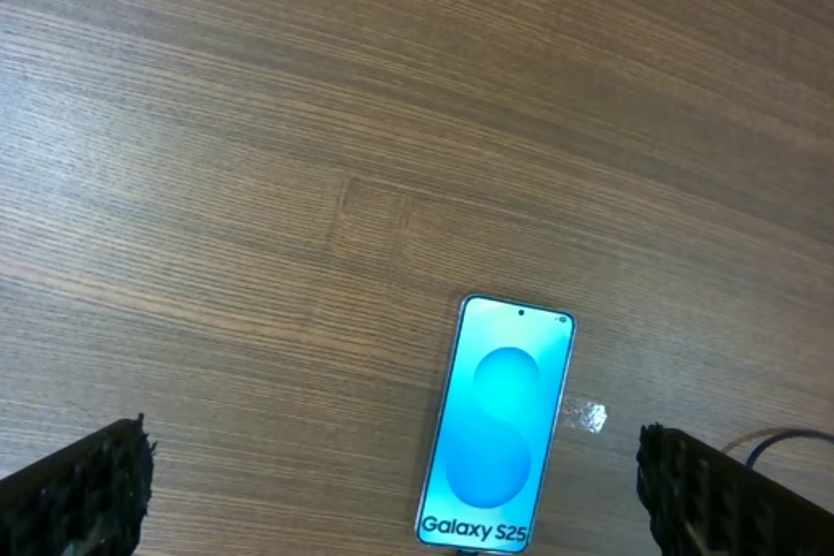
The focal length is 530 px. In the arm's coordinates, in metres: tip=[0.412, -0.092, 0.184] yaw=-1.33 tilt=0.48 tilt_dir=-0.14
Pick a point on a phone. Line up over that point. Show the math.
Phone: at (513, 340)
Spot straight below the gripper: (335, 321)
Offset right in the image ~ 0.101 m
Offset up in the image ~ -0.011 m
Image right, in the arm's axes = (cos(yaw), sin(yaw)) = (cos(-1.33), sin(-1.33)) = (0.238, -0.971)
Image up, in the arm's axes = (-sin(yaw), cos(yaw)) = (0.971, 0.238)
Move = offset right * image right + offset up * image up = 0.101 * (0.238, -0.971) + (-0.011) * (0.971, 0.238) = (0.013, -0.101) m
Target = tip + move = (0.412, -0.092) + (0.013, -0.101) = (0.425, -0.193) m
Length of the move = sqrt(0.013**2 + (-0.101)**2) = 0.102 m
Lined up before moving (within 0.02 m)? 0.102 >= 0.02, so no
